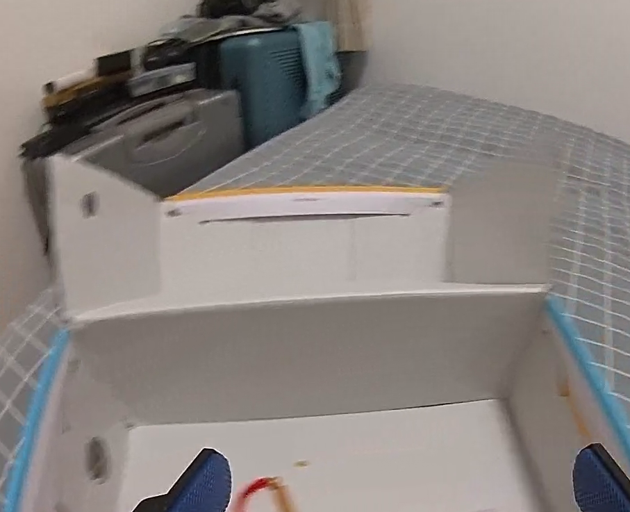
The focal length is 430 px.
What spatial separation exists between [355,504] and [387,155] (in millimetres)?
732

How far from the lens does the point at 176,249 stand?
485 millimetres

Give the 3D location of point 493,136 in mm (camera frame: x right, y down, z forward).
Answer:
(408, -301, 933)

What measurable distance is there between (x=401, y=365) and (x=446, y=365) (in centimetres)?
3.6

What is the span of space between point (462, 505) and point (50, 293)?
53.2cm

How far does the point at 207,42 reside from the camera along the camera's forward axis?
0.900 metres

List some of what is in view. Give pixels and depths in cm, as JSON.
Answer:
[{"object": "open white cardboard box", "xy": [300, 333], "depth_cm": 27.3}]

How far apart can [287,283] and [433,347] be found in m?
0.230

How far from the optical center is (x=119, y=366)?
0.280 m

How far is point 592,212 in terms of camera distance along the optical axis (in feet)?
2.228

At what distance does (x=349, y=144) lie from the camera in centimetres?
92.3

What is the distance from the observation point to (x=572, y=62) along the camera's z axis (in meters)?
0.929

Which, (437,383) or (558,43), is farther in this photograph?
(558,43)

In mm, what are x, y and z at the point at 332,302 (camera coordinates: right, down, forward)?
(11, 28, 261)

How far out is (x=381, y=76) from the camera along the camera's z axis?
4.138 feet

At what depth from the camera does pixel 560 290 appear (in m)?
0.473

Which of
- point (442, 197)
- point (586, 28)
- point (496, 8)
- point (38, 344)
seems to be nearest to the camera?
point (38, 344)

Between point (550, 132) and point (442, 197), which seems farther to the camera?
point (550, 132)
